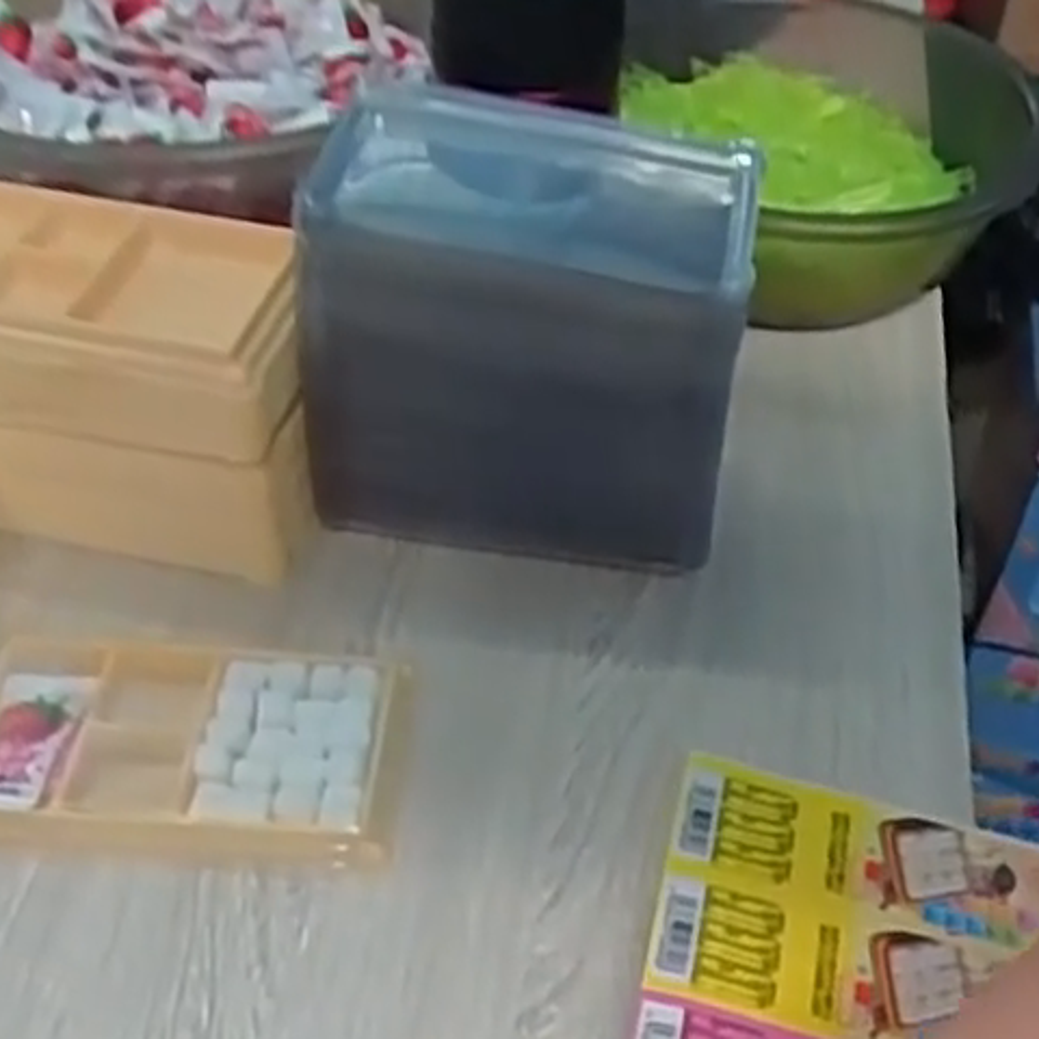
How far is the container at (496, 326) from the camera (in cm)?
49.3
